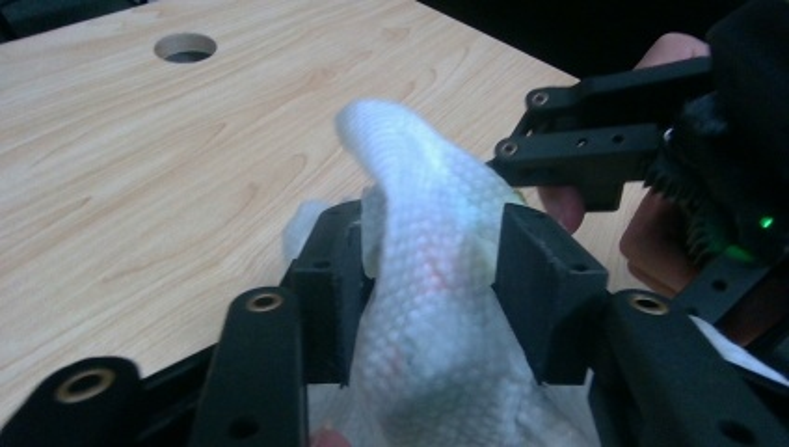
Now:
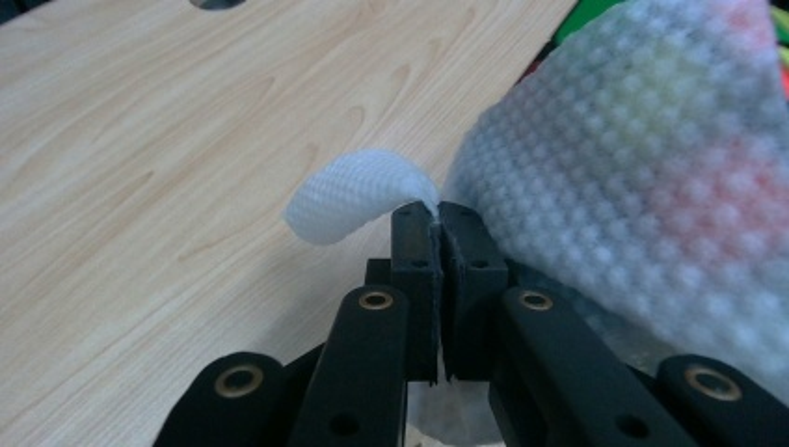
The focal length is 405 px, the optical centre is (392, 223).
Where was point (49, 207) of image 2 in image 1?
out of view
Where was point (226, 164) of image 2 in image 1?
[166, 196]
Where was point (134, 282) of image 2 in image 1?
[50, 301]
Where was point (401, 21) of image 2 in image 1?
[349, 87]
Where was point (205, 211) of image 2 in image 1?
[138, 237]
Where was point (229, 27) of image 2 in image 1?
[190, 77]
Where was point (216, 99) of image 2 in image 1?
[167, 137]
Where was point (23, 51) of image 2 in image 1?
out of view
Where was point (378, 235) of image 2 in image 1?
hidden
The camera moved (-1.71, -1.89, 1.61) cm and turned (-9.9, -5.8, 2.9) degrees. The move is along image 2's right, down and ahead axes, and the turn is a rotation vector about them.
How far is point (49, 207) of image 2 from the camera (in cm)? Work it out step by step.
Same point in image 1: out of view, so can't triangulate
Depth by eye ~ 22.0 cm
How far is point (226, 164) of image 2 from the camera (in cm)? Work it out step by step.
Same point in image 1: (166, 196)
Lens distortion: small
Corrected for the turn = (166, 196) rotated by (9.9, 5.8, -2.9) degrees = (210, 138)
Shift in y = 138 - 164 = -26 px
Pixels from centre = 138 - 223 = -85 px
Depth = (focal length * move down - pixels from centre * move ahead) / shift = (405 * (-1.89) - (-85) * 1.61) / (-26) = (-765.45 - (-136.85)) / (-26) = -628.6 / (-26) = 24.2 cm
